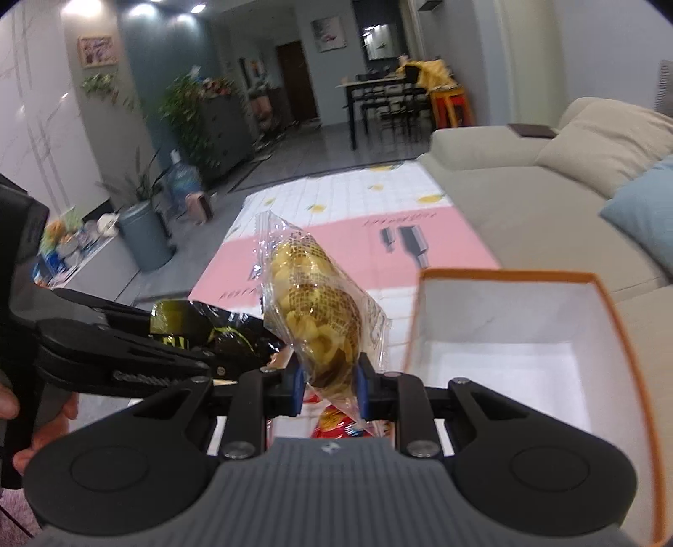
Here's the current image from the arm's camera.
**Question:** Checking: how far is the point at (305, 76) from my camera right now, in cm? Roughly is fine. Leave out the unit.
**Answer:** 469

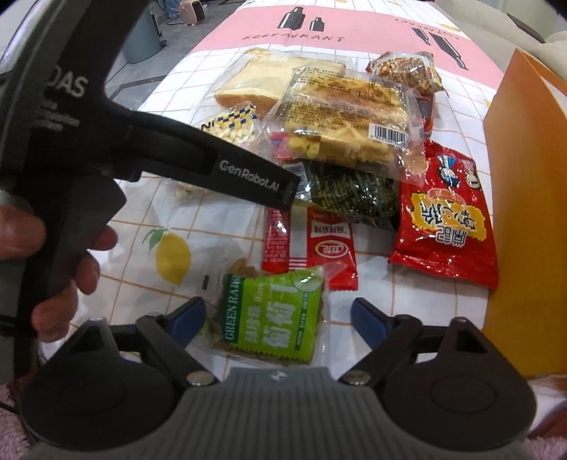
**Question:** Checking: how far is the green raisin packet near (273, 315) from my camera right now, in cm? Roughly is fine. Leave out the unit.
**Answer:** 14

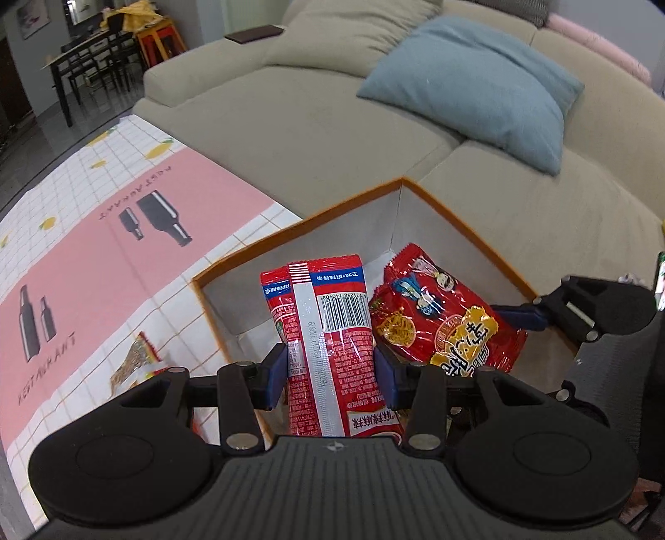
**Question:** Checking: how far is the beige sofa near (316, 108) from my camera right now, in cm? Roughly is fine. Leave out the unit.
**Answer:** 58

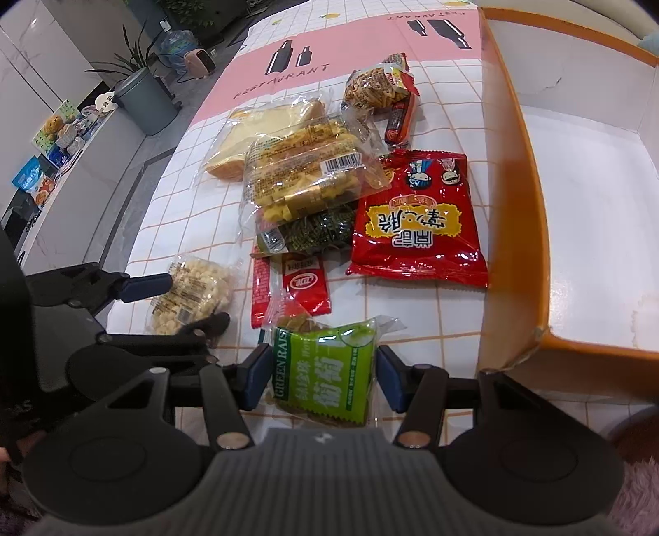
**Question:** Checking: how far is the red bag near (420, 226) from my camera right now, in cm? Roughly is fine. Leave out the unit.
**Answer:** 19

